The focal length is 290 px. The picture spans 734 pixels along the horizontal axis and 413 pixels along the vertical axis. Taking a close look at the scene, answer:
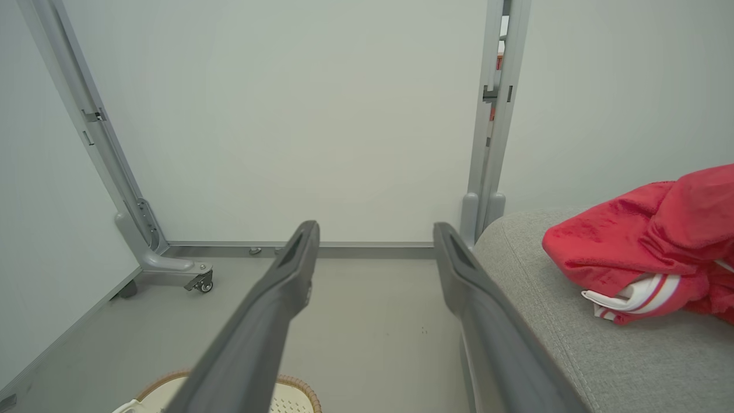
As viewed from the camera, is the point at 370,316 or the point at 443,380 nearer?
the point at 443,380

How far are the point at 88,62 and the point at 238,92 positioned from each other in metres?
0.368

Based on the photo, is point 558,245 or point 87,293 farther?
point 87,293

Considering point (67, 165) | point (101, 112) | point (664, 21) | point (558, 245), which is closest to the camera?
point (558, 245)

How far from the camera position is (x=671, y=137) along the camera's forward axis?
23.64 inches

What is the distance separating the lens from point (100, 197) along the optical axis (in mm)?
655

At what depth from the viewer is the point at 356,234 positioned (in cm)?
80.8

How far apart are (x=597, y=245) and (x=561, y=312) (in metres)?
0.074

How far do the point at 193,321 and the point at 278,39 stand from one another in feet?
2.247

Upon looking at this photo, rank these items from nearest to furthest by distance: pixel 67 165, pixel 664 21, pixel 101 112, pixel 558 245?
pixel 558 245 < pixel 664 21 < pixel 67 165 < pixel 101 112

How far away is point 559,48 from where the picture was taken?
55.1 cm

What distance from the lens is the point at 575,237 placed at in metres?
0.284

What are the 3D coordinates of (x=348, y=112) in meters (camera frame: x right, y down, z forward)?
(-0.041, -0.213, 0.653)

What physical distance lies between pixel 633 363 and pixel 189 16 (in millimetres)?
867

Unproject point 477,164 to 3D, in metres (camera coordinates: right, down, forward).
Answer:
(0.265, -0.101, 0.684)

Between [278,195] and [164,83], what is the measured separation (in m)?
0.370

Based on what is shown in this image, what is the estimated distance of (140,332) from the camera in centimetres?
67.2

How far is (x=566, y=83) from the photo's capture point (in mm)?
579

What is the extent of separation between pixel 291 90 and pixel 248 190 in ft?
0.972

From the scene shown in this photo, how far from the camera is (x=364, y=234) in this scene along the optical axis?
805mm

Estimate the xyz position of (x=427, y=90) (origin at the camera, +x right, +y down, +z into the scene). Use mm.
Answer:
(131, -252, 618)

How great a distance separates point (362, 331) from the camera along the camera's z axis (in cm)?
64.2
